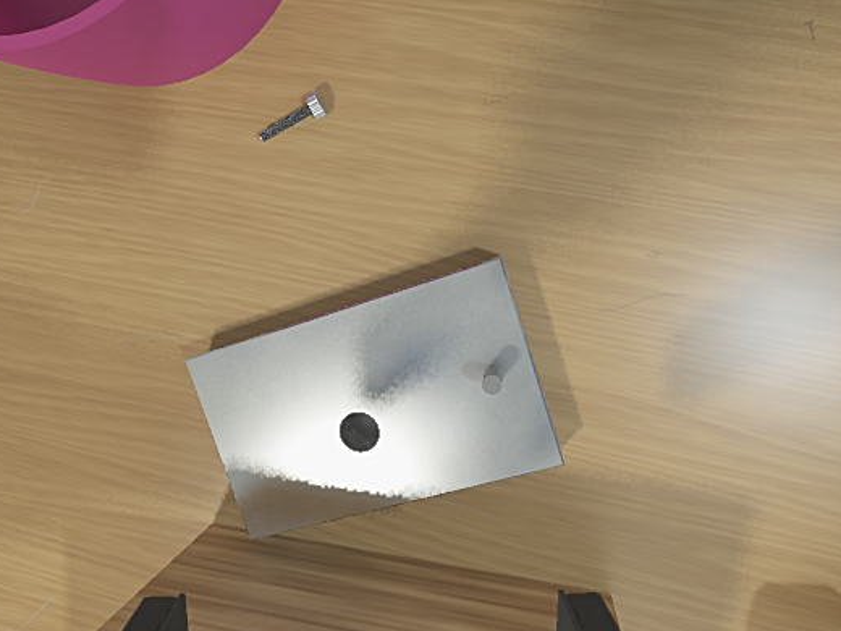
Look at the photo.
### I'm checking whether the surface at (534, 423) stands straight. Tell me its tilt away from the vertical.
90°

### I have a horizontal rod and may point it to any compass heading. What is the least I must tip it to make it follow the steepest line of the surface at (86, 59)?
86°

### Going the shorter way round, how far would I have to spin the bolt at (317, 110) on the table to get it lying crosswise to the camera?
26°

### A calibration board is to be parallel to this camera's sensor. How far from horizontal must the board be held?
11°

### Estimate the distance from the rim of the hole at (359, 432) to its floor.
0.013 m

